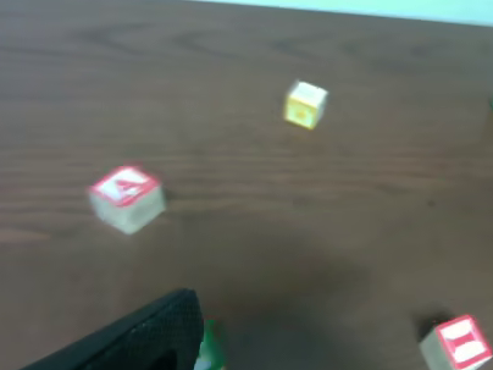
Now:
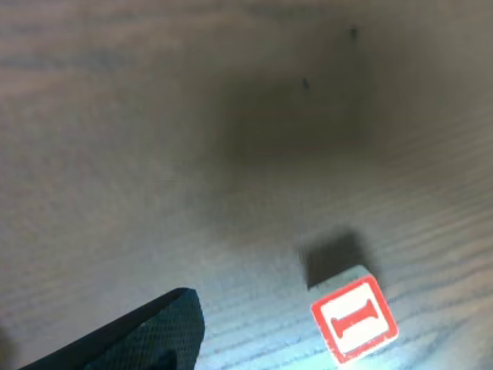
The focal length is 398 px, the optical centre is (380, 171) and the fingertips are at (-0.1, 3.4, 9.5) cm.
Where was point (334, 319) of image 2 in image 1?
[449, 339]
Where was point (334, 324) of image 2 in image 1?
[450, 342]
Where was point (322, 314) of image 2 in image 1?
[442, 335]
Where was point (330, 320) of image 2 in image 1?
[446, 339]
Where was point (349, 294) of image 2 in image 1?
[457, 325]
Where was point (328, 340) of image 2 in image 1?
[447, 353]
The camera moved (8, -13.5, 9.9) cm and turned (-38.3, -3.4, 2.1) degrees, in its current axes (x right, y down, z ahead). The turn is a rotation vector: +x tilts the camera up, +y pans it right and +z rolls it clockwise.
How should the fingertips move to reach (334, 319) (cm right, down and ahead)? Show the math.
In image 1: (449, 339)
Lens distortion: small
Without the rotation = (449, 339) rotated by (38.3, 3.4, -2.1) degrees = (472, 59)
Parallax in y = 59 - 319 = -260 px
Pixels from centre = 59 - 171 = -112 px
Depth = (focal length · move down - pixels from centre · move ahead) / parallax = (398 · (-13.5) - (-112) · 9.9) / (-260) = (-5373 - (-1108.8)) / (-260) = -4264.2 / (-260) = 16.4 cm
Right of the camera = (x - centre x) · depth / focal length = (334 - 380) · 16.4 / 398 = -1.9 cm
Down from the camera = (y - centre y) · depth / focal length = (319 - 171) · 16.4 / 398 = 6.1 cm
Offset = (right, down, depth) - fingertips = (-1.9, 6.1, 16.4) - (-0.1, 3.4, 9.5) = (-1.8, 2.7, 6.9) cm
Between the fingers? no
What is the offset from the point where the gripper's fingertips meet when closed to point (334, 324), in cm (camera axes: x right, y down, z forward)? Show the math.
In image 1: (450, 342)
Lens distortion: small
Without the rotation = (450, 342) rotated by (38.3, 3.4, -2.1) degrees = (473, 61)
Parallax in y = 61 - 324 = -263 px
Pixels from centre = 61 - 171 = -110 px
Depth = (focal length · move down - pixels from centre · move ahead) / parallax = (398 · (-13.5) - (-110) · 9.9) / (-263) = (-5373 - (-1089)) / (-263) = -4284 / (-263) = 16.3 cm
Right of the camera = (x - centre x) · depth / focal length = (334 - 380) · 16.3 / 398 = -1.9 cm
Down from the camera = (y - centre y) · depth / focal length = (324 - 171) · 16.3 / 398 = 6.3 cm
Offset = (right, down, depth) - fingertips = (-1.9, 6.3, 16.3) - (-0.1, 3.4, 9.5) = (-1.8, 2.9, 6.8) cm
Between the fingers? no
